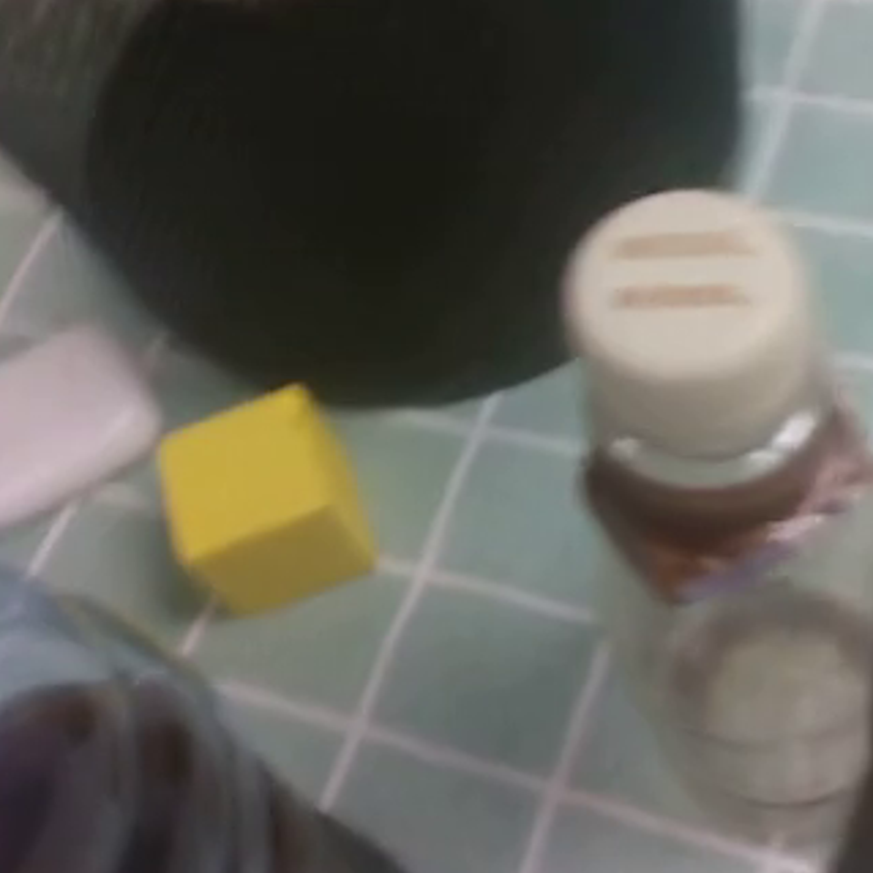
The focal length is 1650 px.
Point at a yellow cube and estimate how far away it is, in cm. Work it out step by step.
Pixel: (265, 511)
Opposite edges: (224, 411), (298, 599)
Size in pixels = √((298 - 224)² + (599 - 411)²) = 202 px
Physical size ≈ 5.1 cm
Depth = focal length · physical size / size in pixels = 1650 · 5.1 / 202 = 41.7 cm
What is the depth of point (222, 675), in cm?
40.3
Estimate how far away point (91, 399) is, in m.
0.437
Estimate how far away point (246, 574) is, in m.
0.392
